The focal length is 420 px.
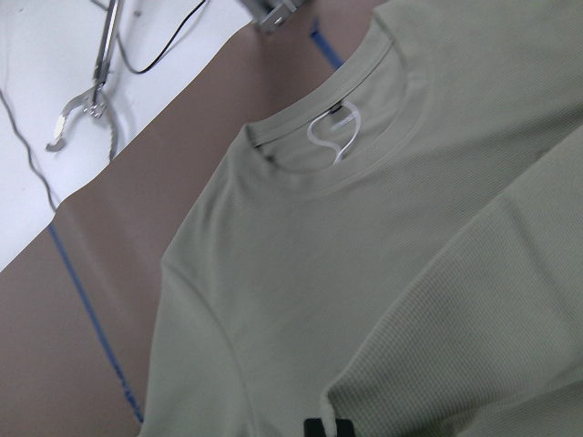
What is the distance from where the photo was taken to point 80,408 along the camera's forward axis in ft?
1.627

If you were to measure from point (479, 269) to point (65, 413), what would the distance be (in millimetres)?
517

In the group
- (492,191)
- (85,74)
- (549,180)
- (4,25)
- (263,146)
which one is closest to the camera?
(549,180)

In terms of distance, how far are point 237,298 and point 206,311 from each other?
1.49 inches

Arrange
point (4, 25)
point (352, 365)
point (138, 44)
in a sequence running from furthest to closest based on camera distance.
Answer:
point (4, 25)
point (138, 44)
point (352, 365)

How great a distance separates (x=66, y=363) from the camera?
0.508m

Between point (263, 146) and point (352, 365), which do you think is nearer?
point (352, 365)

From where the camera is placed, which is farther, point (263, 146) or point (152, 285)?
point (152, 285)

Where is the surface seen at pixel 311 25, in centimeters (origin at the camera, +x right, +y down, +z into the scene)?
(1.7, -18.0, 39.7)

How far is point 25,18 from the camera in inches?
28.78

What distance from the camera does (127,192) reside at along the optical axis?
48.1 cm

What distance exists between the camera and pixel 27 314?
21.26 inches

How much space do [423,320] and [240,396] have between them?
0.271 meters

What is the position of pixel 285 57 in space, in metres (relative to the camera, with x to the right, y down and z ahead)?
(-0.007, -0.154, 0.407)

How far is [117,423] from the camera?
472 millimetres

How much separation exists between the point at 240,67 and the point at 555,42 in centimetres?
27.4

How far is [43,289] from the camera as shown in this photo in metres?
0.530

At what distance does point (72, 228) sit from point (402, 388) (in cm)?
46.2

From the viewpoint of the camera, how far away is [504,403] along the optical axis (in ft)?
0.695

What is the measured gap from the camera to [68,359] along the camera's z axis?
1.664 ft

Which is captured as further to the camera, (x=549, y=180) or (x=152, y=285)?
(x=152, y=285)

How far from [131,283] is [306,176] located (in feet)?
0.782

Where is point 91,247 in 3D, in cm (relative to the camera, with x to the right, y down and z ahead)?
(-23.8, 3.6, 49.9)
